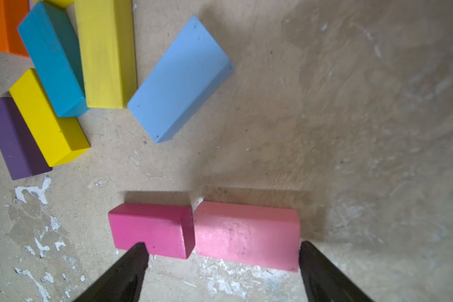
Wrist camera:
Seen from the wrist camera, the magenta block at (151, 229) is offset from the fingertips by 47 mm to the left.
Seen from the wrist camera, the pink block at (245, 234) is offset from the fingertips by 13 mm to the right.
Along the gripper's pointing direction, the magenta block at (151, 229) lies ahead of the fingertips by 20 mm.
